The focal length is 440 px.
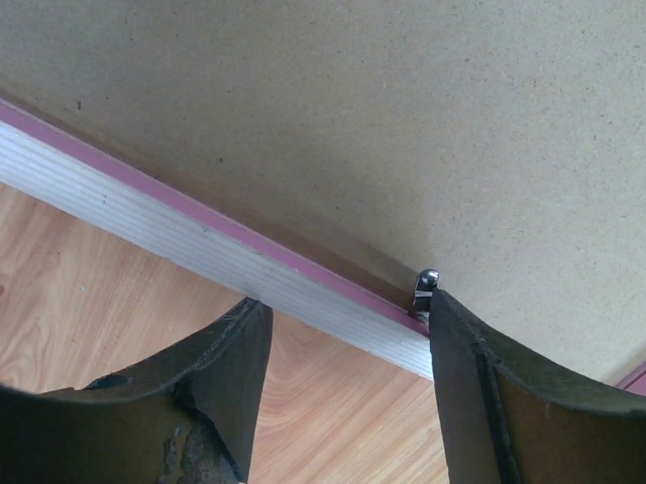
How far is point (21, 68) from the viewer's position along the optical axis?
11.5 cm

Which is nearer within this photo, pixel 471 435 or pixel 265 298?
pixel 471 435

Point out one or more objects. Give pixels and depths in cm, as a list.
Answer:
- board [423,121]: 12.8 cm

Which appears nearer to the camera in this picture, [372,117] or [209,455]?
[209,455]

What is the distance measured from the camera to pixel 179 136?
12.6 cm

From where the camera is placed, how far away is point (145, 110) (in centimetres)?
12.2

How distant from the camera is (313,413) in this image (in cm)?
18.8

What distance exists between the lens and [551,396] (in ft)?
0.205

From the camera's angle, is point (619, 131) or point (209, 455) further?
point (619, 131)

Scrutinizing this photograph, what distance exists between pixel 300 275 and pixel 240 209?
0.092 feet

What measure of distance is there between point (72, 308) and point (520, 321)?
16.1 centimetres

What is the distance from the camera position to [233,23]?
11.3cm

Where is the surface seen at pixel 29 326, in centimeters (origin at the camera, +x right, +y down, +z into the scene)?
(-10.1, 2.9, 15.6)

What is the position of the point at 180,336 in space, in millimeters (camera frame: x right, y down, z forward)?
(-52, 34, 162)

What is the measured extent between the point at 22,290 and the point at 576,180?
18.6 cm

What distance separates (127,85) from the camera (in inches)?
4.67

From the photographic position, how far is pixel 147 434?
5.7cm
